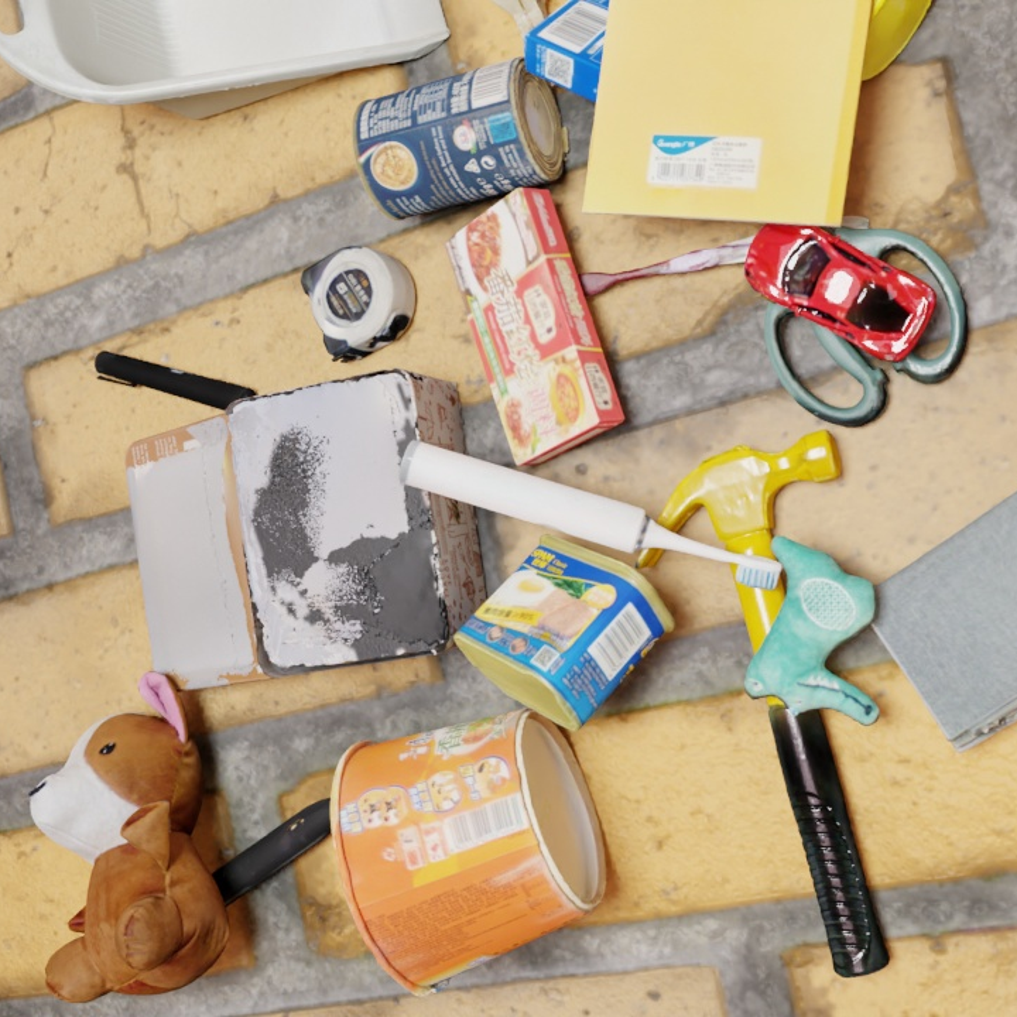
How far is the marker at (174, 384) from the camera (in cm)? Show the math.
Edges: (94, 358), (250, 398)
Real size across the line of sight ≈ 11.2 cm
Apparent size = √((250 - 94)² + (398 - 358)²) = 161 px
Focal length ≈ 1300 px
Distance from the camera = focal length × real size / apparent size = 1300 × 11.2 / 161 = 90.4 cm
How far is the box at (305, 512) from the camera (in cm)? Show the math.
Edges: (137, 562), (476, 512)
Real size across the line of sight ≈ 22.0 cm
Apparent size = √((476 - 137)² + (562 - 512)²) = 343 px
Distance from the camera = focal length × real size / apparent size = 1300 × 22.0 / 343 = 83.4 cm
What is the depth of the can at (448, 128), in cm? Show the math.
Edges: (359, 169), (559, 112)
Real size across the line of sight ≈ 12.7 cm
Apparent size = √((559 - 359)² + (169 - 112)²) = 208 px
Distance from the camera = focal length × real size / apparent size = 1300 × 12.7 / 208 = 79.4 cm
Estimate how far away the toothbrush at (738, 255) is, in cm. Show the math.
Edges: (583, 287), (869, 222)
Real size across the line of sight ≈ 17.3 cm
Apparent size = √((869 - 583)² + (287 - 222)²) = 293 px
Distance from the camera = focal length × real size / apparent size = 1300 × 17.3 / 293 = 76.8 cm
